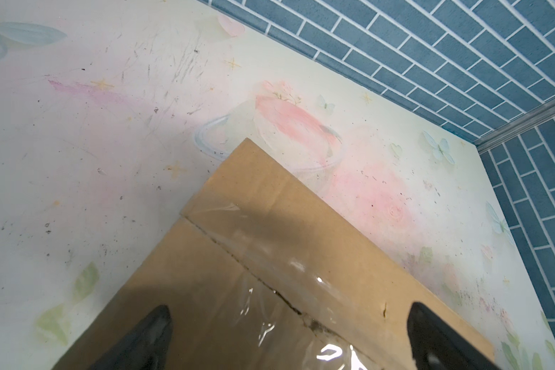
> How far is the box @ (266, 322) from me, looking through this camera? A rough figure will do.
around 11 centimeters
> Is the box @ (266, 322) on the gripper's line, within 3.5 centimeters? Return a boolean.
true
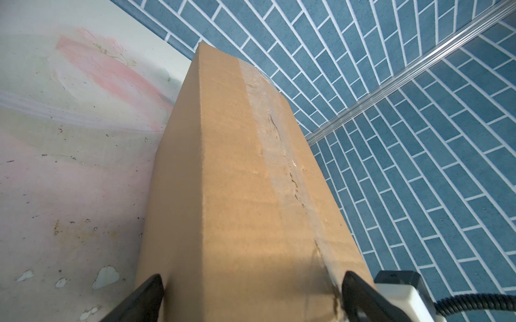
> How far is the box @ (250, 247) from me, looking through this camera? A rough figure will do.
around 8 centimeters
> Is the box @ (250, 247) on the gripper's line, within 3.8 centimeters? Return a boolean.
true
